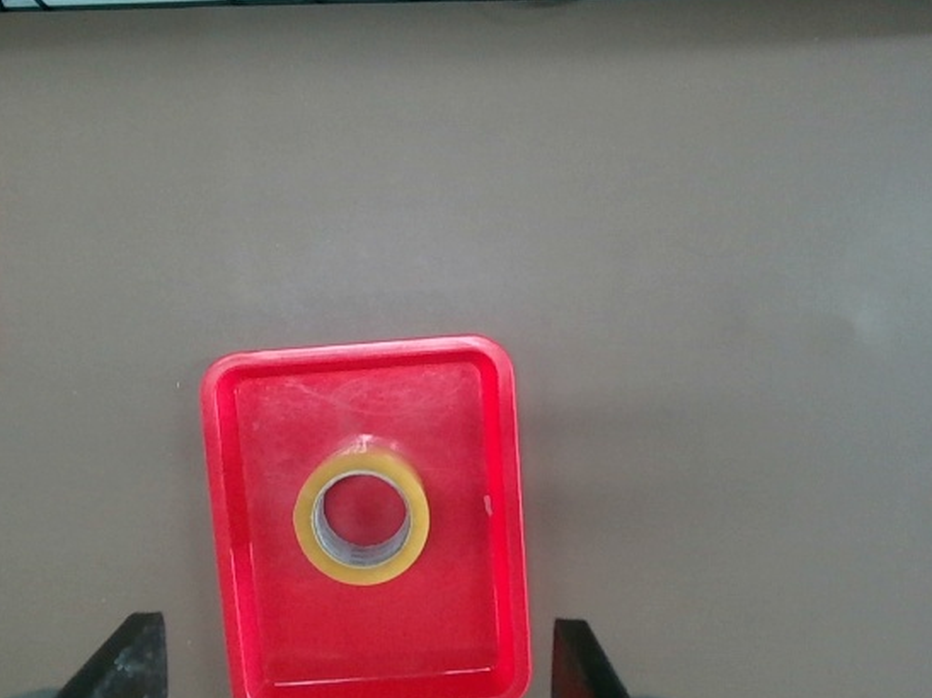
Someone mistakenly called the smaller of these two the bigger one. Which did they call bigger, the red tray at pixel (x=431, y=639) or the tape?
the tape
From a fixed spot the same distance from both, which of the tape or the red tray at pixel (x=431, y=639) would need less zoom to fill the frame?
the red tray
